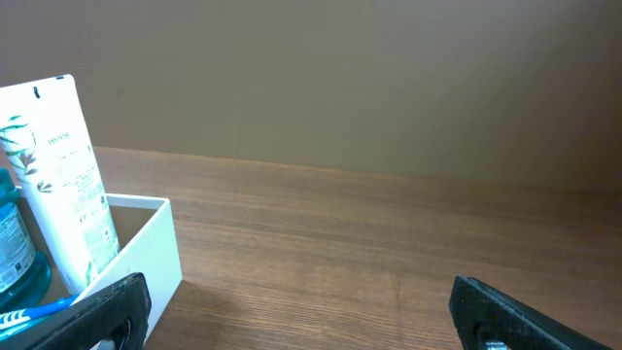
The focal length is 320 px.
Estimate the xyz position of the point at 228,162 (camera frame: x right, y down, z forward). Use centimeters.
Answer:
(-15.8, -2.3, 62.9)

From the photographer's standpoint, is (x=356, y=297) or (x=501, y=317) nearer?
(x=501, y=317)

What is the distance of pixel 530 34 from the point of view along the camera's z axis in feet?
1.590

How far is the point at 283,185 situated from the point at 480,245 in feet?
1.037

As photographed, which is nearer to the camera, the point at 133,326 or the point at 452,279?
the point at 133,326

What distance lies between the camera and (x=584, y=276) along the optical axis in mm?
380

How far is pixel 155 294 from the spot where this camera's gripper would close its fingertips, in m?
0.244

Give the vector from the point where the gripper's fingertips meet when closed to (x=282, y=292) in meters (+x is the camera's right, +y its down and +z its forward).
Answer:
(-0.027, 0.091, 0.241)

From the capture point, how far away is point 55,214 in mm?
235

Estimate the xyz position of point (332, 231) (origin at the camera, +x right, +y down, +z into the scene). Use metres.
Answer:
(0.034, 0.080, 0.437)

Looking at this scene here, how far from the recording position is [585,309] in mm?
333

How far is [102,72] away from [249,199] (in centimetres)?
39.1

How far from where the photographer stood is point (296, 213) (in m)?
0.476

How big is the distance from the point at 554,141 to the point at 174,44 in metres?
0.698

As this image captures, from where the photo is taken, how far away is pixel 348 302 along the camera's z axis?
32.7 cm

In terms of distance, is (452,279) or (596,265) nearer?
(452,279)

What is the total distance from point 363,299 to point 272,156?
1.215ft

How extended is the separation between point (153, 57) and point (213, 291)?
0.453 m

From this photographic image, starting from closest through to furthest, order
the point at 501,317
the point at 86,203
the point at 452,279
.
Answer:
the point at 501,317, the point at 86,203, the point at 452,279

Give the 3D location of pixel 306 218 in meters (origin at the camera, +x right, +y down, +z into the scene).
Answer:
(-0.002, 0.065, 0.466)

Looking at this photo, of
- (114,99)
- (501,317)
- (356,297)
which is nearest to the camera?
(501,317)

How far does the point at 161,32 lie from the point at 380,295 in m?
0.548

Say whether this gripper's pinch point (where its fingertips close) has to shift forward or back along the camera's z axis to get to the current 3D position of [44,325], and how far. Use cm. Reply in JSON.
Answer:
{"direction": "back", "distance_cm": 3.3}

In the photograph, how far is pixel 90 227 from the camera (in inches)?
10.24

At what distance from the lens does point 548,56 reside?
0.496 m

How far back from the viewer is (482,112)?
547 millimetres

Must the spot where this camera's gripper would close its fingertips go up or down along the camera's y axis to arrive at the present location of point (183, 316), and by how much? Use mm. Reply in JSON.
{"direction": "down", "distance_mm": 102}
